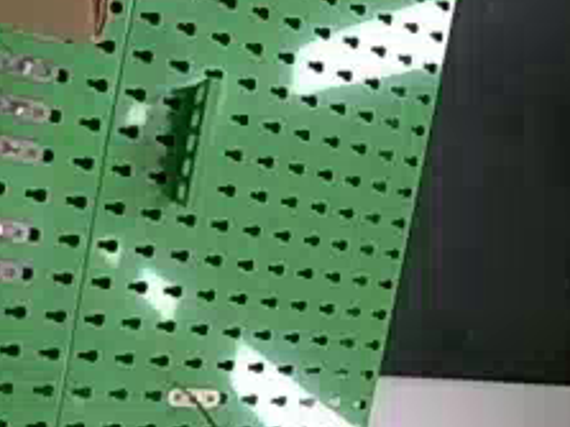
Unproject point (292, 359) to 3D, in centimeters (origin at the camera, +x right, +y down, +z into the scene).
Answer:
(0.9, 21.5, 82.3)

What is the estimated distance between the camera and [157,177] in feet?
2.308

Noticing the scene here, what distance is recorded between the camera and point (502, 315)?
1.440 meters

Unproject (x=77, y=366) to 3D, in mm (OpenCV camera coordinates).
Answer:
(-266, 198, 680)

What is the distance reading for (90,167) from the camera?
665 mm

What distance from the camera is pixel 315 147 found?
80.6cm

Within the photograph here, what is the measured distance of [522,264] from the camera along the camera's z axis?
1.450 metres

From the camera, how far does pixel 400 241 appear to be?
0.888 metres

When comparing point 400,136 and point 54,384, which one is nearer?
point 54,384

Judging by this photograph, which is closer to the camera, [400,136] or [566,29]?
[400,136]

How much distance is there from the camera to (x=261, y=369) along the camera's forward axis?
81.0 cm

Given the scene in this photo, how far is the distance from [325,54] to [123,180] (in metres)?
0.341

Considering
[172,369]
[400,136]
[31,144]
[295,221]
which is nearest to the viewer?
[31,144]

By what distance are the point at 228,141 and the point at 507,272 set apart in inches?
37.46

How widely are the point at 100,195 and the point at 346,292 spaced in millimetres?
394

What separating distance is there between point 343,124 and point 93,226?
0.388 m

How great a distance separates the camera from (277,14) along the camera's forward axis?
0.762m

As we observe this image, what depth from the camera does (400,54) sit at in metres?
0.858

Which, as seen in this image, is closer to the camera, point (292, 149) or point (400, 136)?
point (292, 149)

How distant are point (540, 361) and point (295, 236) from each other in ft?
3.334

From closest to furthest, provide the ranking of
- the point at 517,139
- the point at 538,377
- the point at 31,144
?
the point at 31,144
the point at 517,139
the point at 538,377

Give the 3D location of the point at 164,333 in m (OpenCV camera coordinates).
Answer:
(-0.162, 0.161, 0.728)

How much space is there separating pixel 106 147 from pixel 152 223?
0.114 m
